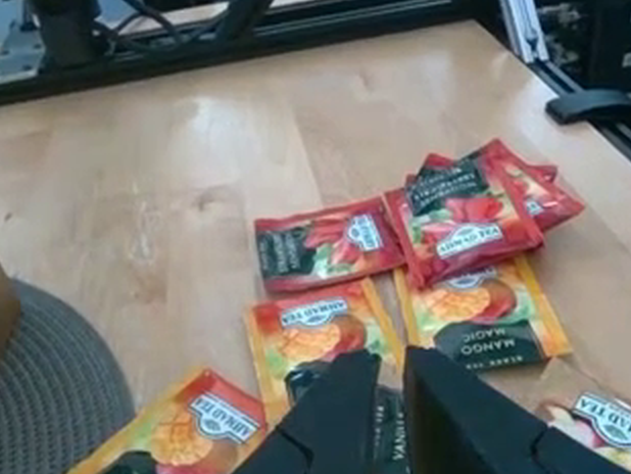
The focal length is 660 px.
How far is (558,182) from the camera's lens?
381 mm

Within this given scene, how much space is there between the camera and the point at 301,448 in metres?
0.070

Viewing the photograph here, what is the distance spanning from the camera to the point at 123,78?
582 mm

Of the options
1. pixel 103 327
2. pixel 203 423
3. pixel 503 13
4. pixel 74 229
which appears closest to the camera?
pixel 203 423

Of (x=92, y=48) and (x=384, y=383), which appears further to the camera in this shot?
(x=92, y=48)

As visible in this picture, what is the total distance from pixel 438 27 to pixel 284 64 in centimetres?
14.4

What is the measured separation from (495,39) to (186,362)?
1.312 feet

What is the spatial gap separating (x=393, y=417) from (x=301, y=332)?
72 millimetres

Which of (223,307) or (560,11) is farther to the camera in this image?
(560,11)

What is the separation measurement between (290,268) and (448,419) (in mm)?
264

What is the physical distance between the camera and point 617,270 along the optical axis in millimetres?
316

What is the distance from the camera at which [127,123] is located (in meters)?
0.519

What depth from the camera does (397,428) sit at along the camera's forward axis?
24.2 centimetres

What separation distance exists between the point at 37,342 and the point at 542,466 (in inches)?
12.05

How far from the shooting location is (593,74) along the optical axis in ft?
2.093

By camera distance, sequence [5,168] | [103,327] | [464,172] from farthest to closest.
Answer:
1. [5,168]
2. [464,172]
3. [103,327]

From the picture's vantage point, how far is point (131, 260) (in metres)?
0.372

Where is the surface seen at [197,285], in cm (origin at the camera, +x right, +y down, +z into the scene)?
(-6.2, 2.5, 34.8)

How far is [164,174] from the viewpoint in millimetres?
445

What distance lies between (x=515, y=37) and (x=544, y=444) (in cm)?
50.9

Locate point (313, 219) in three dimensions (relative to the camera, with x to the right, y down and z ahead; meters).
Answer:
(-0.001, -0.010, 0.375)

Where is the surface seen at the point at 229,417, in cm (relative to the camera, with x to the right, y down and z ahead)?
(-3.5, 7.4, 26.8)

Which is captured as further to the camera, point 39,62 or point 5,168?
point 39,62
